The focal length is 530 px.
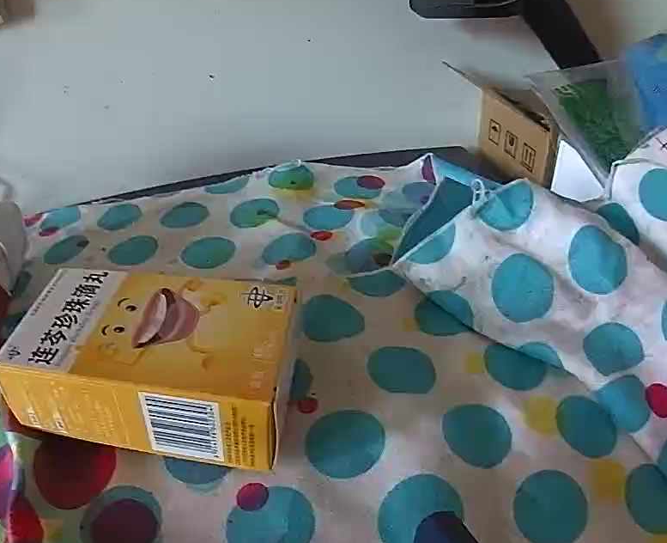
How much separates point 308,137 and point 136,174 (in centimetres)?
10.4

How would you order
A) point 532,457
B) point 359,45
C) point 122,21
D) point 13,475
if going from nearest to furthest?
point 13,475, point 532,457, point 122,21, point 359,45

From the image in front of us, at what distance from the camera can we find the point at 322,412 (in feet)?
0.537

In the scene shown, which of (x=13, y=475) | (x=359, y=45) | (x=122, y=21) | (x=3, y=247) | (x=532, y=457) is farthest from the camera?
(x=359, y=45)

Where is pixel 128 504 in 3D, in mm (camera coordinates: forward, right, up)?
(135, -58, -68)

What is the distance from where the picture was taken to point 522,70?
0.313 meters

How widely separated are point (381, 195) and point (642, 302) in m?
0.146

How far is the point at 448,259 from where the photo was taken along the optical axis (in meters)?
0.194

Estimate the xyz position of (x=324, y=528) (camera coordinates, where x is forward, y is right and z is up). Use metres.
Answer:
(0.132, 0.000, -0.069)

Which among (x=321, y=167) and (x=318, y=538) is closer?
(x=318, y=538)

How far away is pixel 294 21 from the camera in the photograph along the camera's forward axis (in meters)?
0.269

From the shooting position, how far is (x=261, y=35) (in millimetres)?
270

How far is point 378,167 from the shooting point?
299 mm

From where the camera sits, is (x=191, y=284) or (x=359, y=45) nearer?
(x=191, y=284)

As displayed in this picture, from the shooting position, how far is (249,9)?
259mm

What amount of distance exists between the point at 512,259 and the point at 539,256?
11 mm

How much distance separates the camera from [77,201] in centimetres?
29.3

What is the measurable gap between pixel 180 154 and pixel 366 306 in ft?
0.518

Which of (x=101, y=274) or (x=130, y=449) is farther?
(x=101, y=274)

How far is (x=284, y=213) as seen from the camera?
0.259 metres

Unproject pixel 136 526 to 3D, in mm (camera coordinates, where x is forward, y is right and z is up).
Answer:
(130, -54, -72)

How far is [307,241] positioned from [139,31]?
146mm

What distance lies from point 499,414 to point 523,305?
1.71 inches
